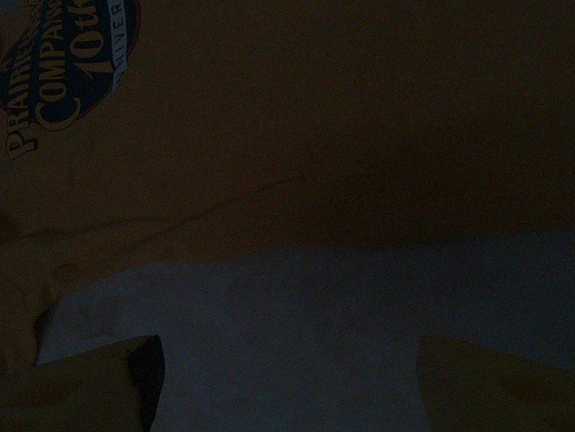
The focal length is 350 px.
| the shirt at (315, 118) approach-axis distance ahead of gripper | 14 cm. |
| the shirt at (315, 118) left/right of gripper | Right. |
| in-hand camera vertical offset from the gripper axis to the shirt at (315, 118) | Up: 4 cm. |
